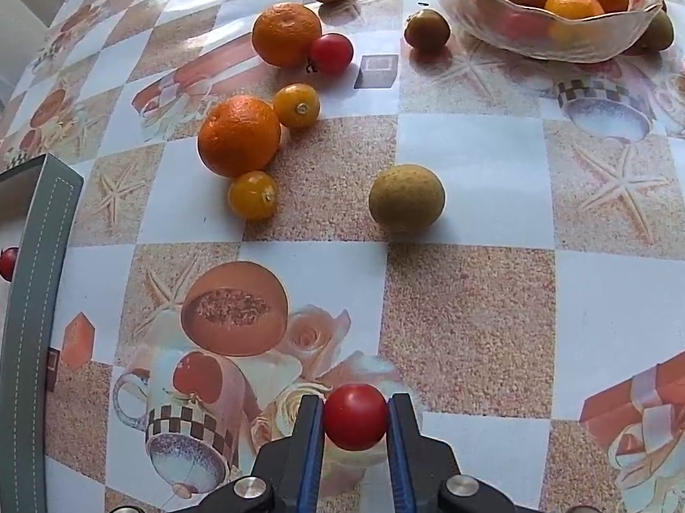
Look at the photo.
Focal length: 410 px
How wide is the tan round fruit located at 406,199, for grasping purposes?
Something like 2.7 centimeters.
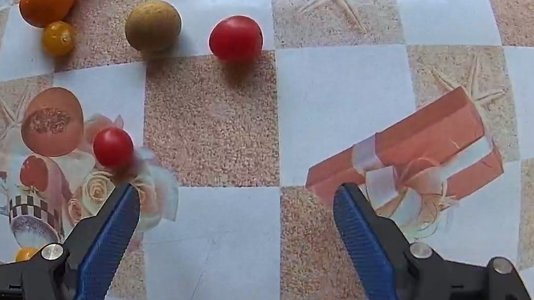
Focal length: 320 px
How wide is the larger red tomato located at 236,39, for grasping purposes?
Something like 2.4 centimeters.
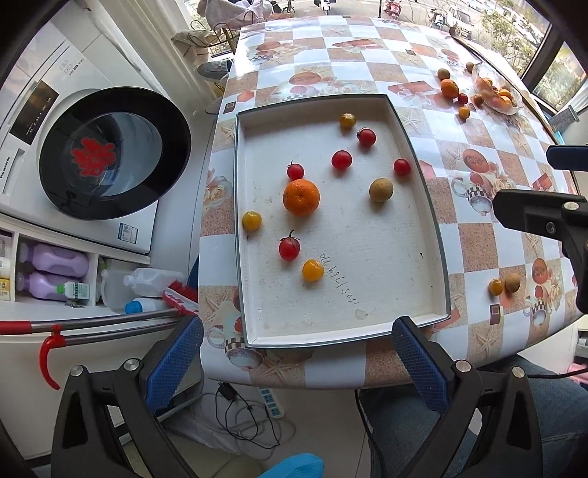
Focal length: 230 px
How wide is the orange located at 301,196, for grasping purposes?
Something like 3.8 centimeters.
